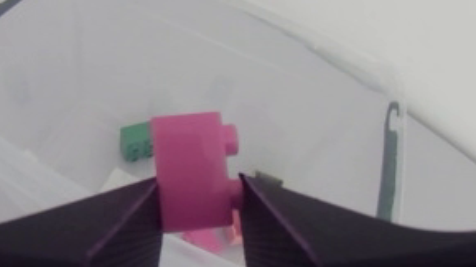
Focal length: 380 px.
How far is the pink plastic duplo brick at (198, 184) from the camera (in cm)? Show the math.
Real size ≈ 3.1 cm
Edge pixels: (191, 114), (204, 232)
Size in the image = √((204 - 191)² + (232 - 114)²) = 119 px
Distance = focal length · real size / size in the image = 380 · 3.1 / 119 = 9.9 cm
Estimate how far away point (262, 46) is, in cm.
27.5
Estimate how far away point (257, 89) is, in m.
0.298
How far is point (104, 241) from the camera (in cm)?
4.9
